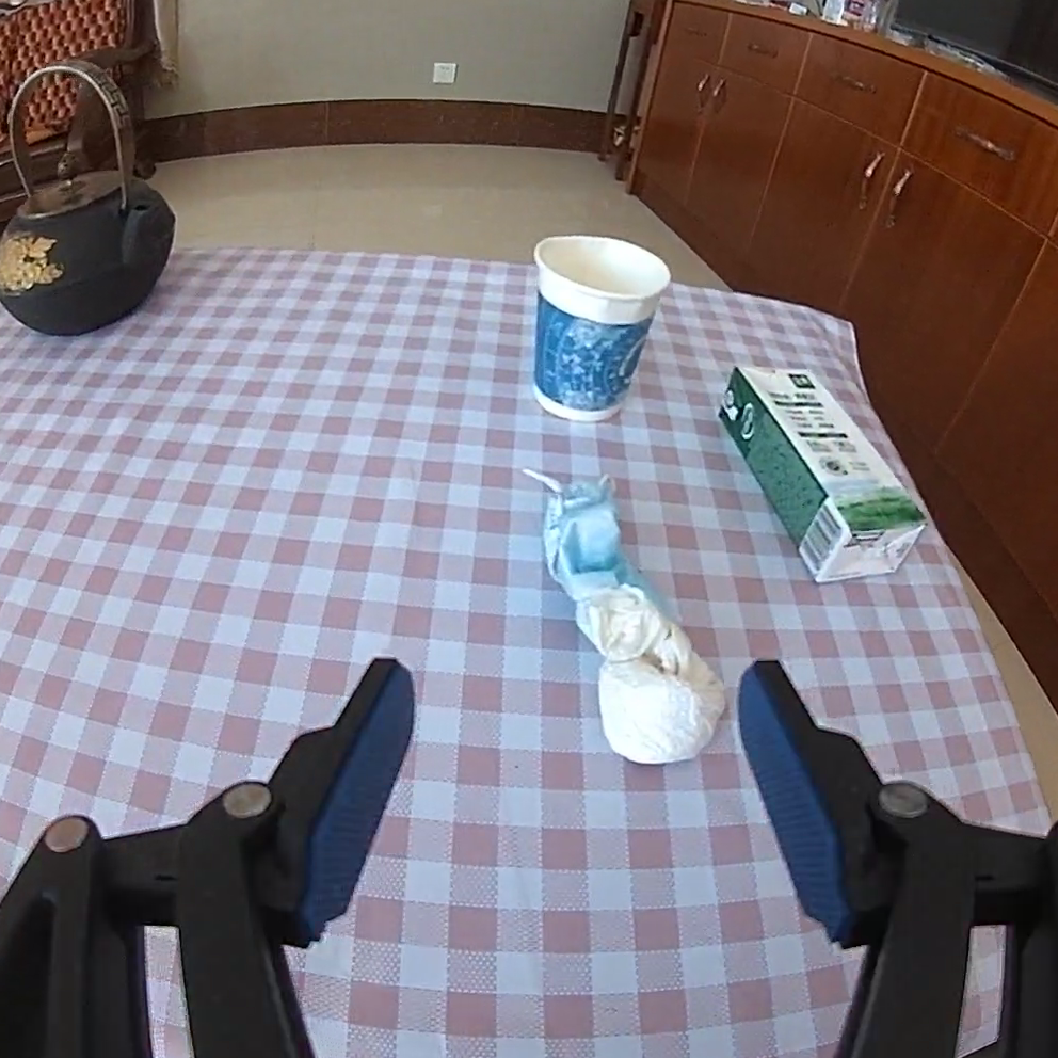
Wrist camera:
Query: Moving leftward in the image from the paper cup seen at (590,363), is the gripper heading toward or away from the black iron kettle seen at (86,247)?
Result: toward
Query: With a gradient filter shading the lower part of the frame, which of the white tissue wad seen at (661,694) or the paper cup seen at (590,363) receives heavier shading?
Result: the white tissue wad
Query: Is the claim 'the white tissue wad seen at (661,694) is nearer the camera than the paper cup seen at (590,363)' false?
Result: no
Query: Should a person facing the camera turn right to look at the black iron kettle seen at (86,247)?
Result: yes
Query: If the photo is trimmed a little at a time from the top, which of the black iron kettle seen at (86,247) or the white tissue wad seen at (661,694) gets cut off first?
Result: the black iron kettle
